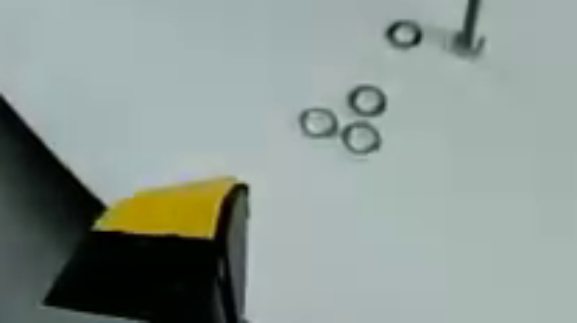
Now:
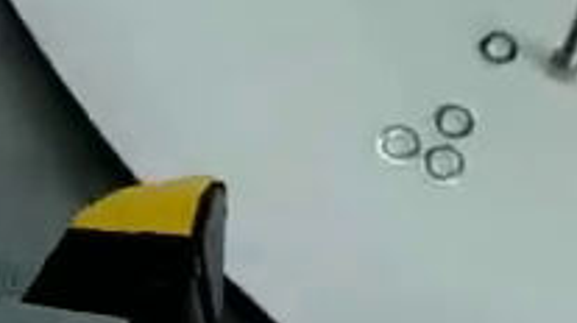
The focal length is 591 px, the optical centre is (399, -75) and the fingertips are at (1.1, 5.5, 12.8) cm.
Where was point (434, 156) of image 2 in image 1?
[351, 133]
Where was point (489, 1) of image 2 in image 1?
out of view
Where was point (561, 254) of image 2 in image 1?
[485, 216]
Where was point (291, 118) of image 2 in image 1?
[215, 109]
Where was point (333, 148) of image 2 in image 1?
[256, 133]
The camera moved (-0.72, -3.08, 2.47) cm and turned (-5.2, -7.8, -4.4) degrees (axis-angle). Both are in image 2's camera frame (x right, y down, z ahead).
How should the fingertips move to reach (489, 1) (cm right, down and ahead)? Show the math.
Same point in image 1: out of view, so can't triangulate
Depth ≈ 31.0 cm
Right of the camera = (x − centre x) × depth / focal length = (489 − 399) × 31.0 / 591 = 4.7 cm
Down from the camera = (y − centre y) × depth / focal length = (1 − (-75)) × 31.0 / 591 = 4.0 cm
Offset = (right, down, depth) − fingertips = (4.7, 4.0, 31.0) − (1.1, 5.5, 12.8) = (3.6, -1.5, 18.2) cm
Between the fingers? no
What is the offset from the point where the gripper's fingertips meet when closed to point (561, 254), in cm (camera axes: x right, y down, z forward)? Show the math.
Same point in image 1: (485, 216)
Lens distortion: too large to triangulate
Depth ≈ 21.7 cm
Right of the camera ≈ 6.9 cm
Down from the camera ≈ 14.1 cm
Offset = (right, down, depth) − fingertips = (6.9, 14.1, 21.7) − (1.1, 5.5, 12.8) = (5.8, 8.6, 8.9) cm
Between the fingers? no
